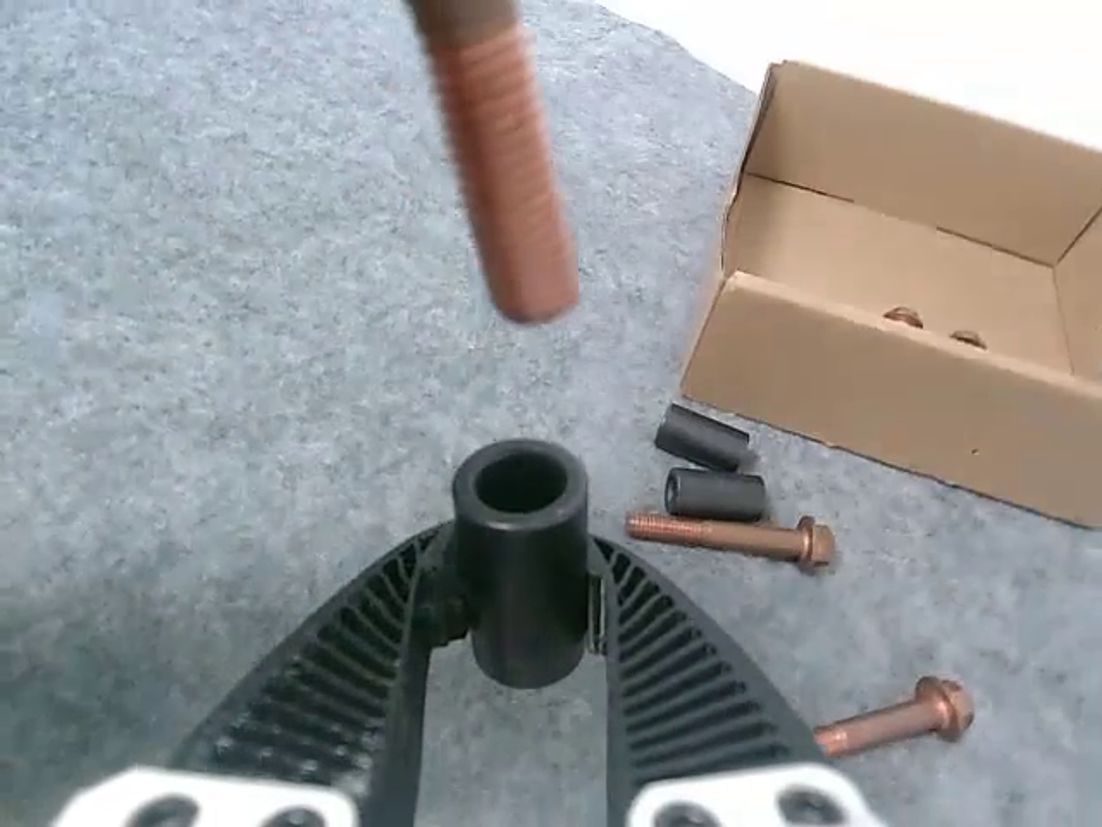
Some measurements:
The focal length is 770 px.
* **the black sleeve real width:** 0.020 metres
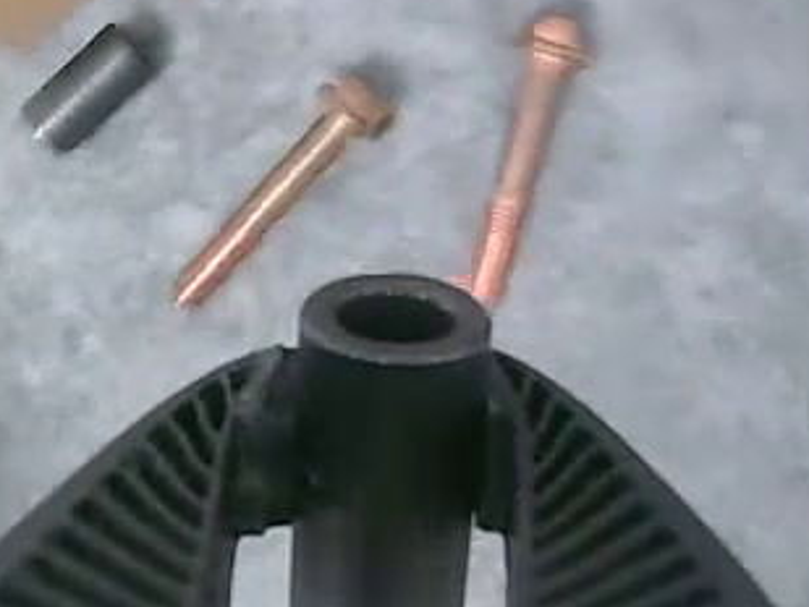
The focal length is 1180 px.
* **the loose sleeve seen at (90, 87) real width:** 0.017 metres
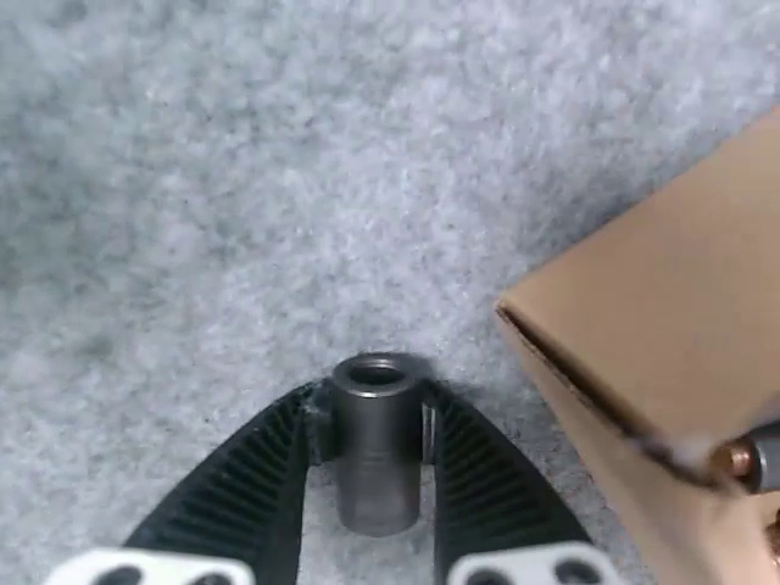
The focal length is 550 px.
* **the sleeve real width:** 0.019 metres
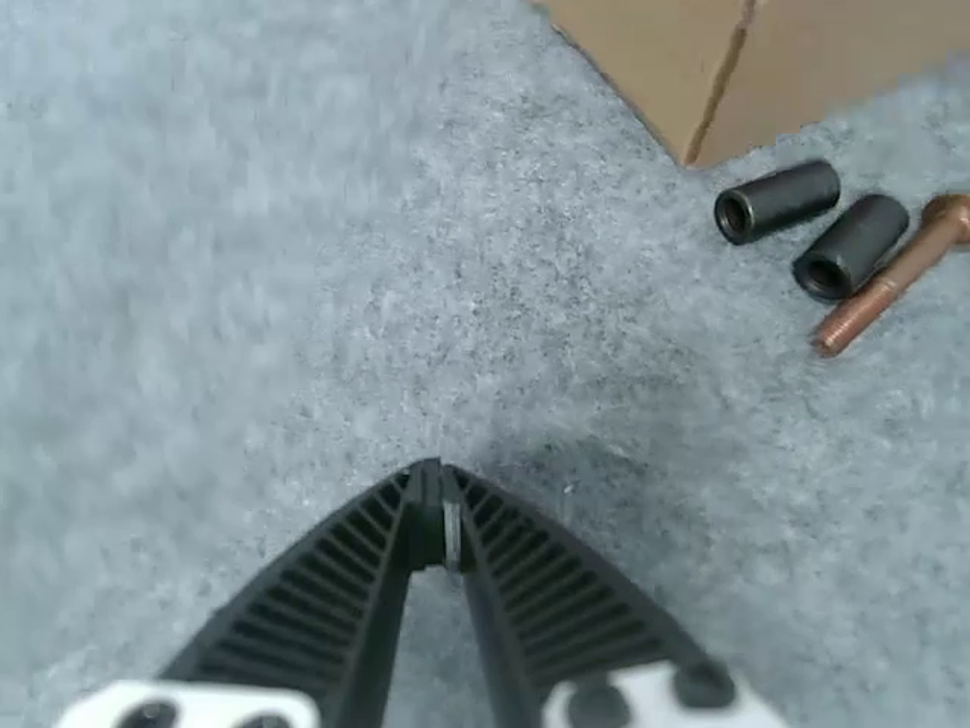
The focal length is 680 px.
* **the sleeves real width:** 0.017 metres
